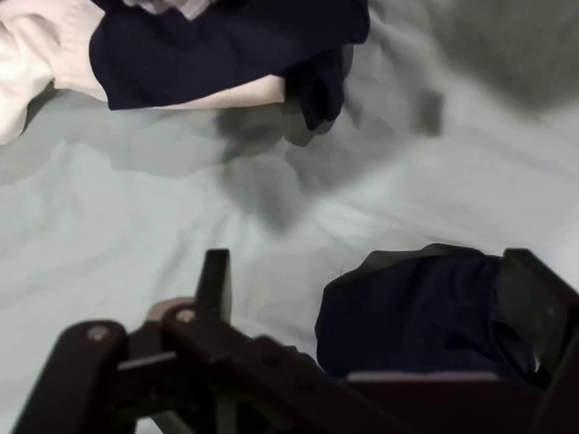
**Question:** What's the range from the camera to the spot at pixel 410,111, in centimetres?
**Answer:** about 40.6 centimetres

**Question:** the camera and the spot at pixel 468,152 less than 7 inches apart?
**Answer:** no

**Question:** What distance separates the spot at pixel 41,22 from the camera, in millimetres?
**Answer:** about 317 millimetres

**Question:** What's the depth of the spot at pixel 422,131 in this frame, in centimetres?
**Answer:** about 41.0 centimetres

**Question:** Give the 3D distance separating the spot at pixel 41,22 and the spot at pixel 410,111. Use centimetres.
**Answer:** about 27.5 centimetres

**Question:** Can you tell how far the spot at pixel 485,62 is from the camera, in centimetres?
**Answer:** about 40.2 centimetres

